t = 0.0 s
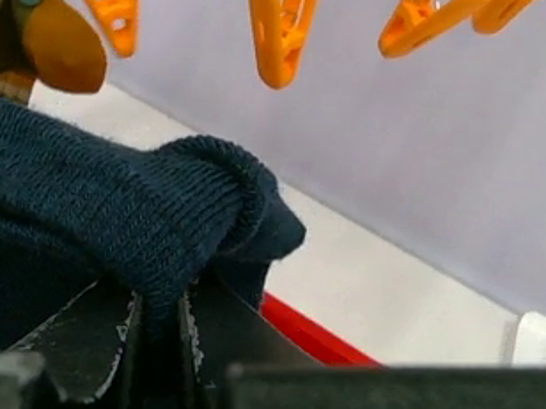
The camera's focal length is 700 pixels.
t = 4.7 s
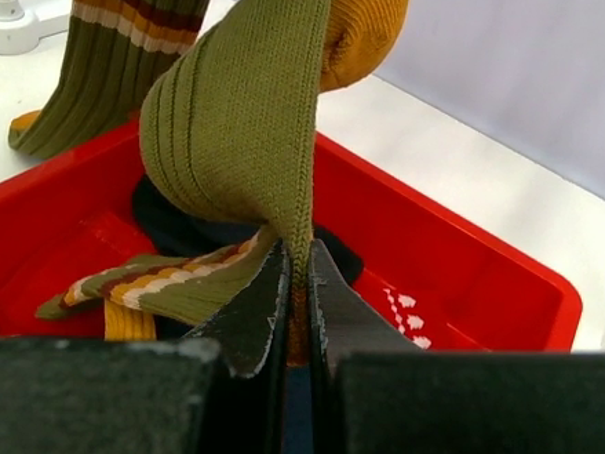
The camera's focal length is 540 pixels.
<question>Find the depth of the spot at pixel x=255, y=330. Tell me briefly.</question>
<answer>Approximately 3.4 inches.</answer>
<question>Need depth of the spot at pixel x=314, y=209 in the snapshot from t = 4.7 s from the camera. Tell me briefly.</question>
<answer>15.7 inches or so.</answer>
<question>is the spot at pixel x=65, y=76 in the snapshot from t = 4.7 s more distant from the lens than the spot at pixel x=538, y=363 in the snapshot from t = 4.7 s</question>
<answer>Yes.</answer>
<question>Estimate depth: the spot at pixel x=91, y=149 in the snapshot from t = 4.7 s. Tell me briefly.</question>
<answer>About 12.5 inches.</answer>
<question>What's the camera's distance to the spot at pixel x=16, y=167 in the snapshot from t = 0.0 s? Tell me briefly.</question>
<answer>About 4.4 inches.</answer>
